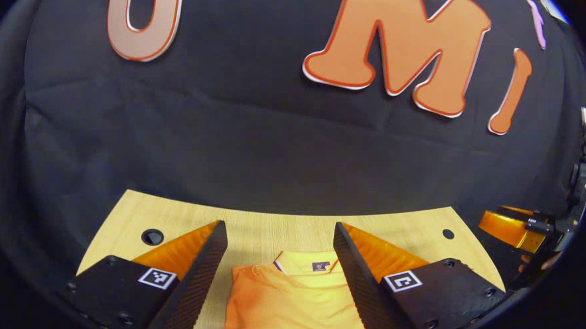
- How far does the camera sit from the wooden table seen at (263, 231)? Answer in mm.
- 499 mm
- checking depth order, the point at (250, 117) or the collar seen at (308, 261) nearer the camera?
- the point at (250, 117)
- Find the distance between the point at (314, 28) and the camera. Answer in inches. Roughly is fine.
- 10 in
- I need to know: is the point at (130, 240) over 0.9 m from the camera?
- no
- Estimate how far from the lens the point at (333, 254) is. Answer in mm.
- 458 mm
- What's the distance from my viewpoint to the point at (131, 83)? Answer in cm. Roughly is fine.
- 28 cm
